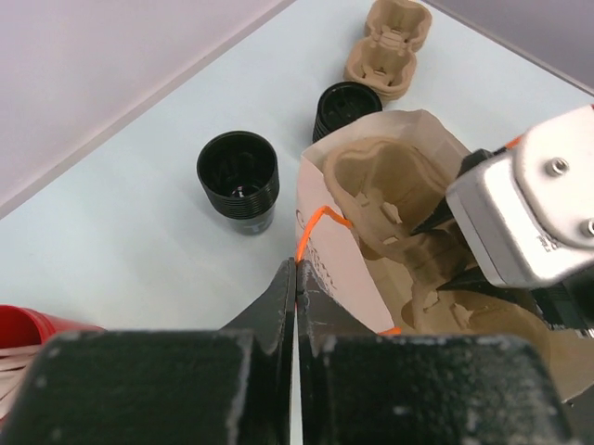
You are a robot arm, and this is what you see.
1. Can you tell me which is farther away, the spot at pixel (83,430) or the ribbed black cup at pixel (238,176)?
Looks like the ribbed black cup at pixel (238,176).
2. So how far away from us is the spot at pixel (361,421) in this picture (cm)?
Around 3.0 centimetres.
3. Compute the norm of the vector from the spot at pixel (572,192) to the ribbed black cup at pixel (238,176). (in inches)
About 15.7 inches, straight-line.
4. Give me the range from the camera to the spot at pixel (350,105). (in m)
0.525 metres or so.
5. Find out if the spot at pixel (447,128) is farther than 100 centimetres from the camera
no
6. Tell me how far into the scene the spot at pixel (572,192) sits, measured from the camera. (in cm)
Depth: 10.4 centimetres.
